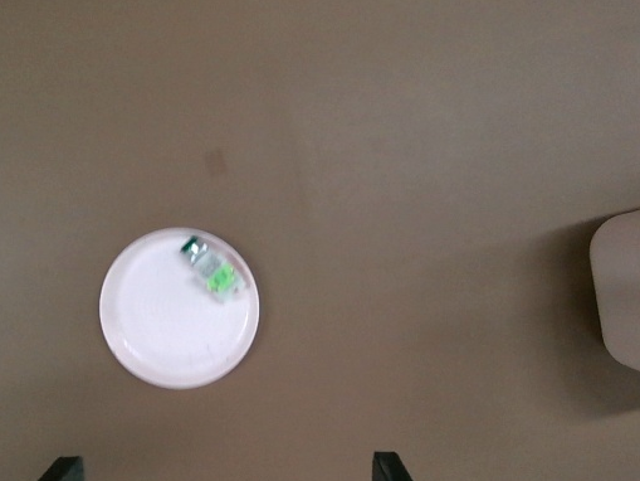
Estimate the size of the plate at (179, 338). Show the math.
Physical span ≈ 18.9 cm
Edge pixels: (179, 228), (179, 388)
Span in pixels = 388 - 228 = 160 px
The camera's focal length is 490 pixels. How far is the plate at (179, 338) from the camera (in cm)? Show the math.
Distance = focal length · physical span / span in pixels = 490 · 18.9 / 160 = 57.9 cm
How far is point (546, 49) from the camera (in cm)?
59.8
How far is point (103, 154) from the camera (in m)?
0.568
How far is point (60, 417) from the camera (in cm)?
58.4
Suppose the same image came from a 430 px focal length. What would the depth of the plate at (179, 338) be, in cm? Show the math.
Distance = focal length · physical span / span in pixels = 430 · 18.9 / 160 = 50.8 cm
